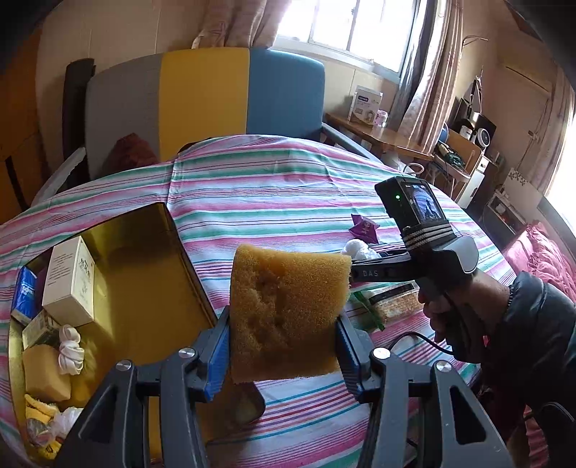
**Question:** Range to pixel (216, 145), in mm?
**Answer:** 482 millimetres

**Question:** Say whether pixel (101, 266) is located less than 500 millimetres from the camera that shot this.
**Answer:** yes

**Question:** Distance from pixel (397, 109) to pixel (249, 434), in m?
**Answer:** 1.915 metres

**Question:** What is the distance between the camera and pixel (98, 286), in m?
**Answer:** 0.214 metres

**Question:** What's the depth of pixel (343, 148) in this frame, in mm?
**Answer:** 921 millimetres

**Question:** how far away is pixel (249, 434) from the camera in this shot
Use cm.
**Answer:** 14.1 centimetres

